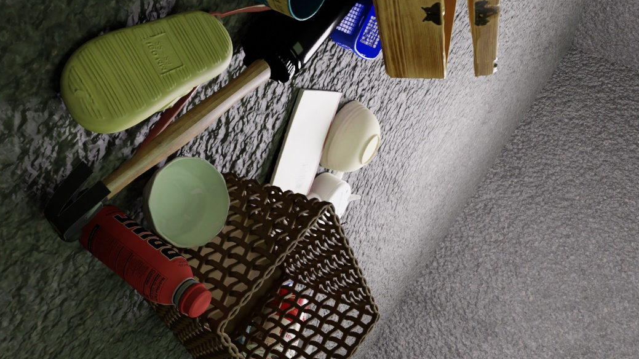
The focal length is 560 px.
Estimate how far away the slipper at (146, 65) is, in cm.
58.5
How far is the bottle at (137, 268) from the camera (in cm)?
65.2
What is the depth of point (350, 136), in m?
1.09
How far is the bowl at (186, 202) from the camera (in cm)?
73.3
